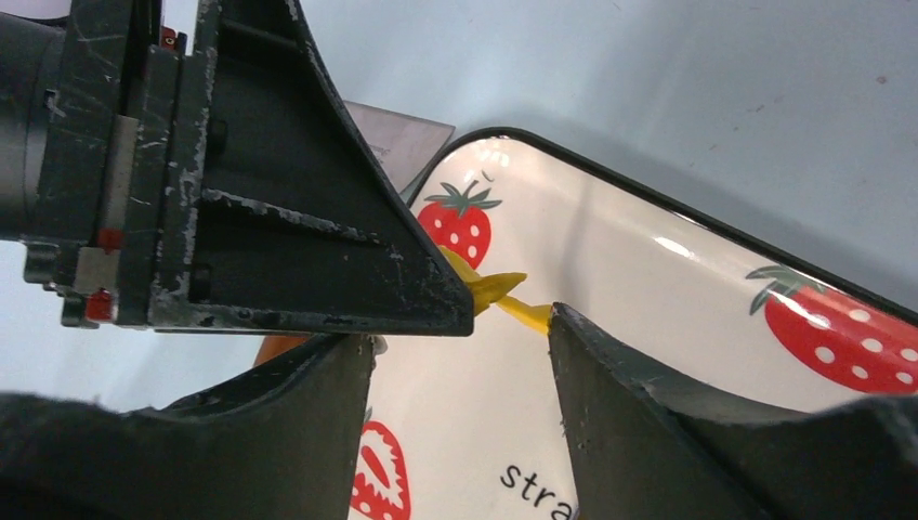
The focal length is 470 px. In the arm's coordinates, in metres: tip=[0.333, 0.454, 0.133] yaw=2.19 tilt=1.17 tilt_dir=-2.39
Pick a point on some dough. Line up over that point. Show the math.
Dough: pixel (493, 290)
Spot straight below the gripper: (461, 315)
Offset right in the image: about 0.012 m
Offset up in the image: about 0.006 m
Image right, in the arm's axes = (cos(yaw), sin(yaw)) = (cos(2.19), sin(2.19)) = (-0.580, 0.814)
Image up, in the arm's axes = (-sin(yaw), cos(yaw)) = (-0.814, -0.580)
Move = offset right * image right + offset up * image up = 0.012 * (-0.580, 0.814) + 0.006 * (-0.814, -0.580) = (-0.012, 0.006) m
Target = tip + move = (0.333, 0.454) + (-0.012, 0.006) = (0.321, 0.460) m
Distance to move = sqrt((-0.012)^2 + 0.006^2) = 0.013 m
Already lined up (within 0.02 m)? 0.013 < 0.02, so yes
